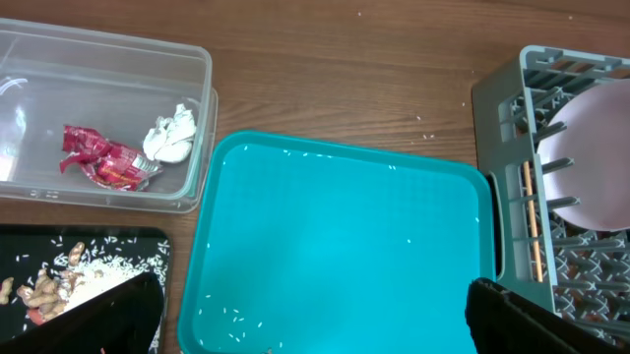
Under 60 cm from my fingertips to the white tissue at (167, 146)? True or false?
True.
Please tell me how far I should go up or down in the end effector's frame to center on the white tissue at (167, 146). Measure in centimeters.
Down 7.0 cm.
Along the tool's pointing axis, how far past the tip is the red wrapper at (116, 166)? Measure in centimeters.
30.3 cm.
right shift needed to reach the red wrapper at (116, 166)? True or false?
False.
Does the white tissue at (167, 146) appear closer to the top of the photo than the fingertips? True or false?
True.
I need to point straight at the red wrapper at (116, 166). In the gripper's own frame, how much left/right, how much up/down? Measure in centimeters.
Left 25.7 cm / down 9.5 cm.
